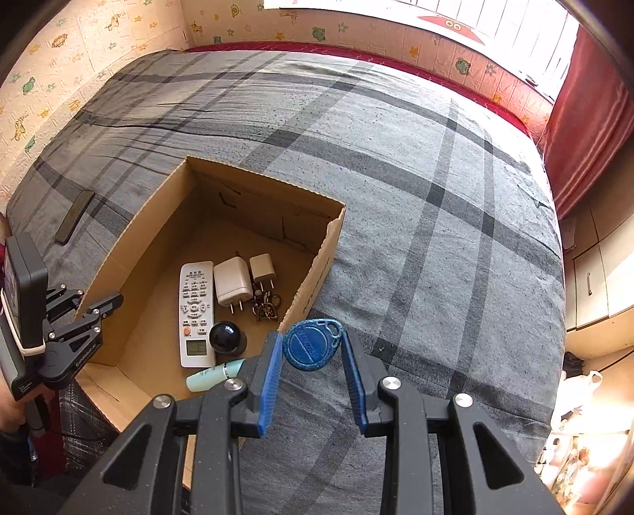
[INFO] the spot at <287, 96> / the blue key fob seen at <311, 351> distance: 62.3 centimetres
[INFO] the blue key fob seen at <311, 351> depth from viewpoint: 11.7 centimetres
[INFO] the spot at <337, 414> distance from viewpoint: 24.4 centimetres
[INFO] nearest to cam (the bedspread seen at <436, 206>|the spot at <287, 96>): the bedspread seen at <436, 206>
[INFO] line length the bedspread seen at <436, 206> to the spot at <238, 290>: 33.6 centimetres
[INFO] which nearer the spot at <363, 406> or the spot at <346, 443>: the spot at <363, 406>
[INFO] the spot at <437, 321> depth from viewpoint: 28.9 centimetres
